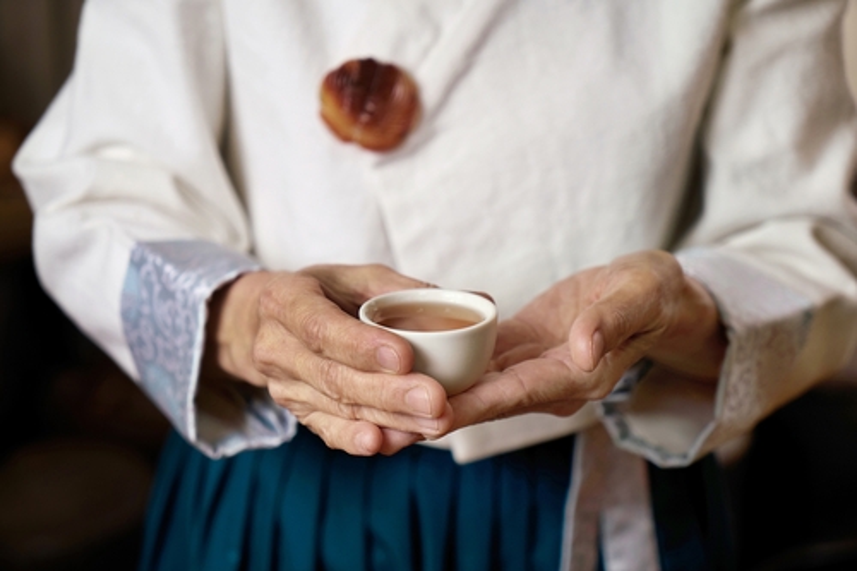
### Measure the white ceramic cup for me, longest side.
0.07 meters

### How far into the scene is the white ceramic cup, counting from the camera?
0.60 meters

